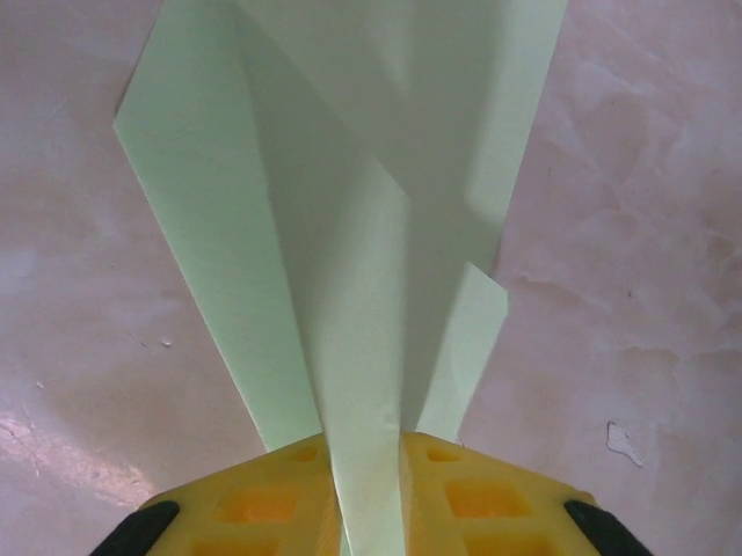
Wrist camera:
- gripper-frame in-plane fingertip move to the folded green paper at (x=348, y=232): 0.2 in to the left and 1.4 in up.
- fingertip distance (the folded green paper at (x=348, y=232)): 2.0 in.
